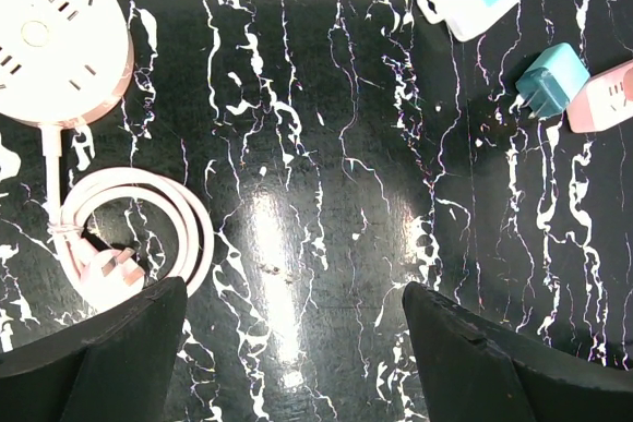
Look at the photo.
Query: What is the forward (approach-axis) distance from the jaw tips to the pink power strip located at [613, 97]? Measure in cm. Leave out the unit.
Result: 24.7
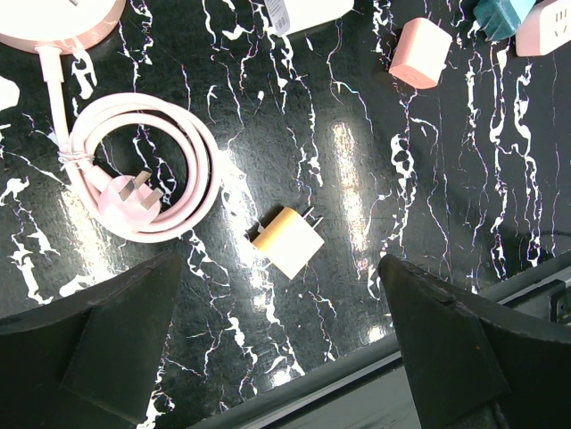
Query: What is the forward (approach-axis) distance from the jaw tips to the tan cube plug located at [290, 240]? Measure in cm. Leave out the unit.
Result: 8.2
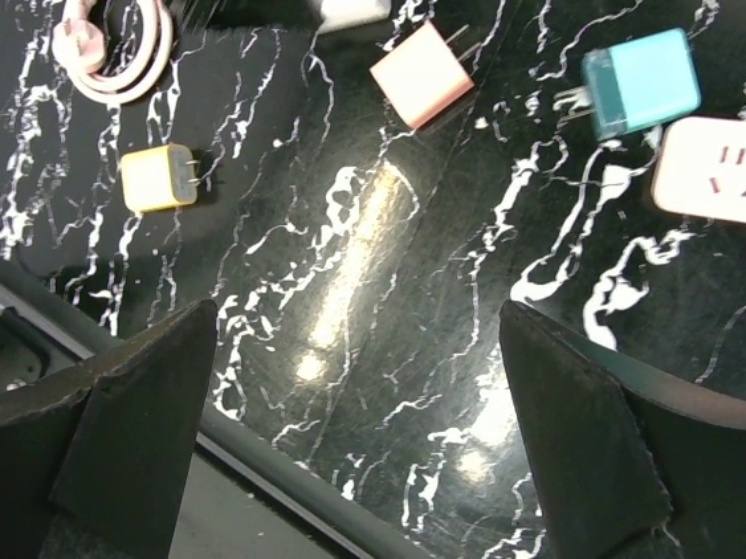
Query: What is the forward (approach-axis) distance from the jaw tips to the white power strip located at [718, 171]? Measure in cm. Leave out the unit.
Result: 9.6
